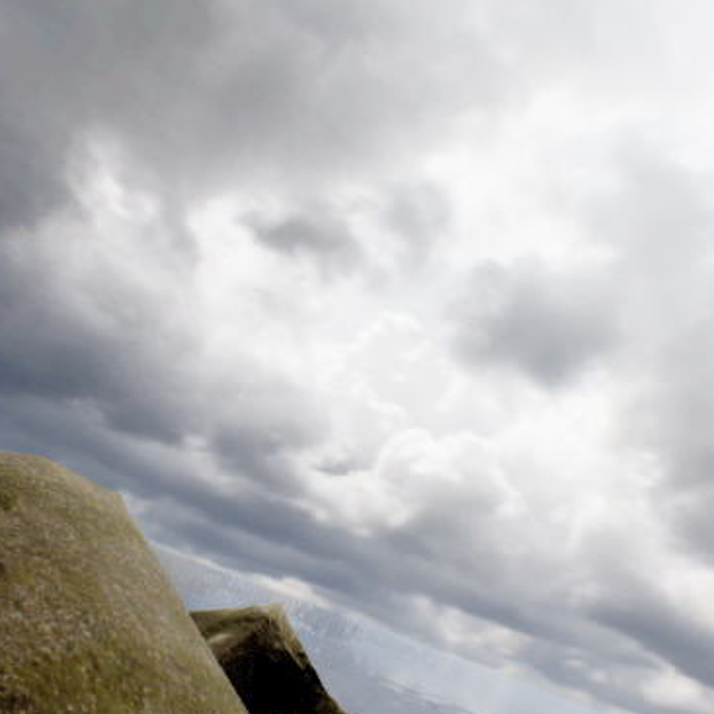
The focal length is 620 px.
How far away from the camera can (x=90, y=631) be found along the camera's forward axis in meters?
6.97

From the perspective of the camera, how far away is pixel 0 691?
538 centimetres

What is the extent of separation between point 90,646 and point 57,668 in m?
0.67

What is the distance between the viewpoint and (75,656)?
641 cm

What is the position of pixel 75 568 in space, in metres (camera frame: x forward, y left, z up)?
(7.75, 3.71, -2.81)

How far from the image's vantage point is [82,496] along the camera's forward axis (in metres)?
10.0

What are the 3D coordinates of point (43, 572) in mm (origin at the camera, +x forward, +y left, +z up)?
(7206, 3843, -2667)

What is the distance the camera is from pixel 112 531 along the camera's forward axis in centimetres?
995

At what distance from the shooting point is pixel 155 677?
7293mm

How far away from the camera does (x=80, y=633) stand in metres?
6.81

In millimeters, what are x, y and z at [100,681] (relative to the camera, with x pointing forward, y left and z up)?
(6400, 2816, -3576)

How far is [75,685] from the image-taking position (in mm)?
6060

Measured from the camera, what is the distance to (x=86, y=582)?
771 centimetres
